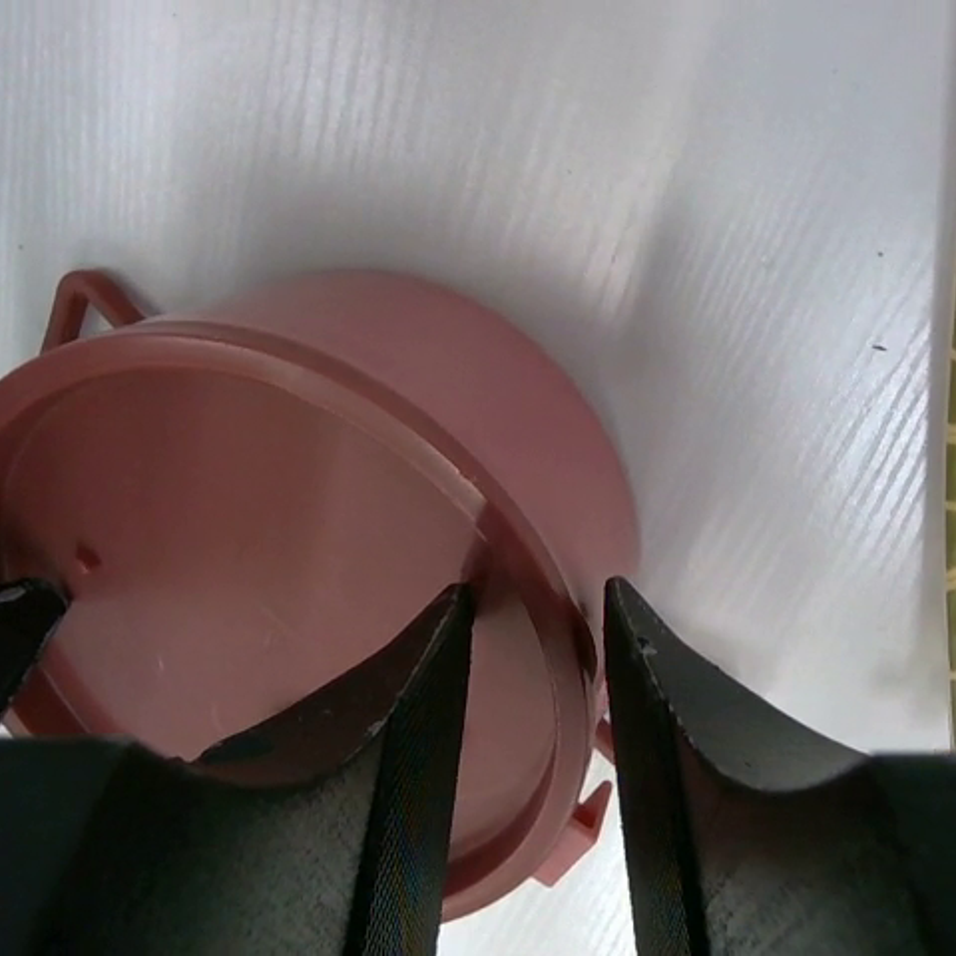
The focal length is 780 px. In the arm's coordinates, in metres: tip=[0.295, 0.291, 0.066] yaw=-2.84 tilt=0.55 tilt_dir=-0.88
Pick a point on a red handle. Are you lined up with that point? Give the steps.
Red handle: at (82, 289)
Spot straight below the gripper: (534, 590)
Error right in the image ≈ -0.139 m
Error up in the image ≈ 0.044 m
Image right, in the arm's axes = (cos(yaw), sin(yaw)) = (cos(-2.84), sin(-2.84)) = (-0.955, -0.297)
Image up, in the arm's axes = (-sin(yaw), cos(yaw)) = (0.297, -0.955)
Move = error right × image right + error up × image up = -0.139 × (-0.955, -0.297) + 0.044 × (0.297, -0.955) = (0.146, -0.001) m
New position = tip + move = (0.295, 0.291) + (0.146, -0.001) = (0.441, 0.290) m
Distance to move = √(0.146² + (-0.001)²) = 0.146 m
Lined up (within 0.02 m)? 0.146 ≥ 0.02, so no
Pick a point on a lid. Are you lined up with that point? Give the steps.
Lid: at (245, 518)
Spot straight below the gripper: (534, 590)
Error right in the image ≈ -0.057 m
Error up in the image ≈ 0.011 m
Image right, in the arm's axes = (cos(yaw), sin(yaw)) = (cos(-2.84), sin(-2.84)) = (-0.955, -0.297)
Image up, in the arm's axes = (-sin(yaw), cos(yaw)) = (0.297, -0.955)
Move = error right × image right + error up × image up = -0.057 × (-0.955, -0.297) + 0.011 × (0.297, -0.955) = (0.058, 0.006) m
New position = tip + move = (0.295, 0.291) + (0.058, 0.006) = (0.353, 0.297) m
Distance to move = √(0.058² + 0.006²) = 0.058 m
Lined up (within 0.02 m)? 0.058 ≥ 0.02, so no
